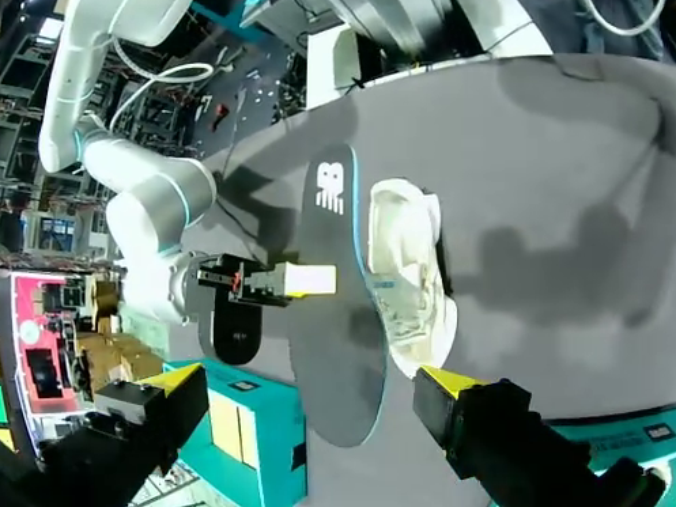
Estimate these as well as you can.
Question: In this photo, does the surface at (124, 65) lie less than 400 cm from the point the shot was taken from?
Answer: yep

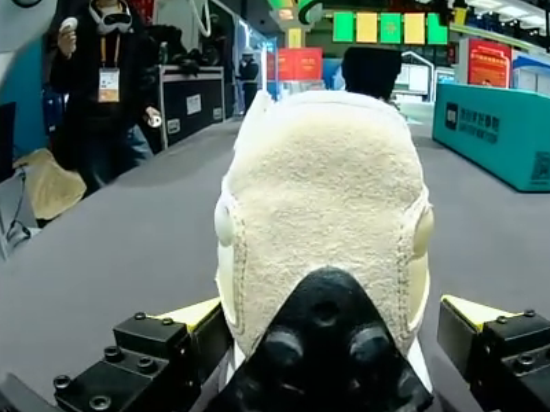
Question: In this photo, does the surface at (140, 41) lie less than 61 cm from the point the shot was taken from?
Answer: nope

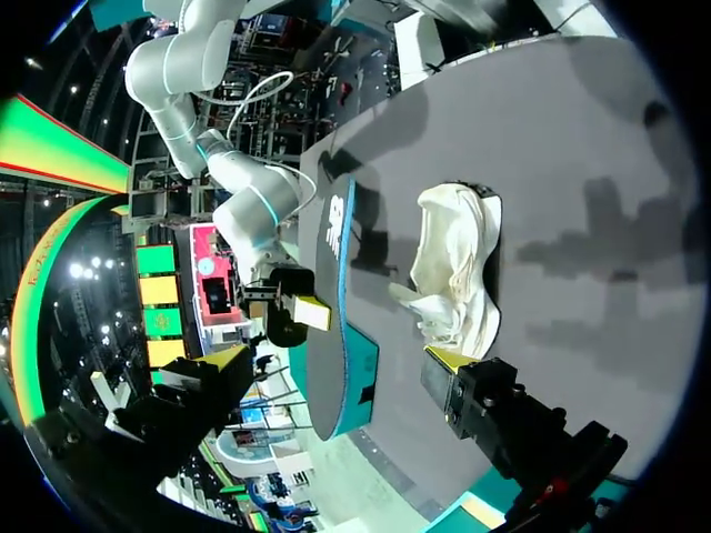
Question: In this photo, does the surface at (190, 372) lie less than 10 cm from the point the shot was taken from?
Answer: yep

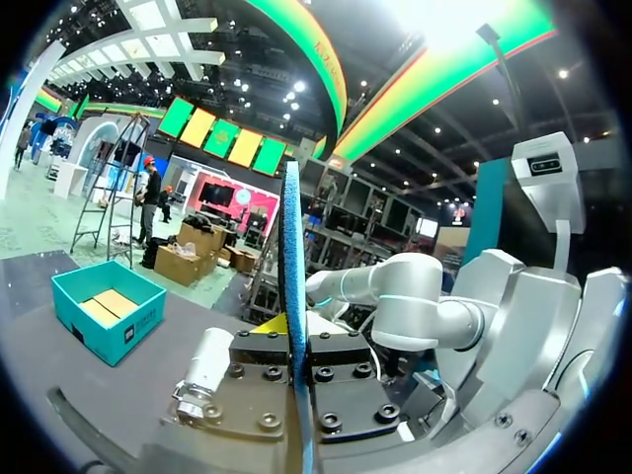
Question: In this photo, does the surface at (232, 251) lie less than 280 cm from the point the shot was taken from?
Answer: nope

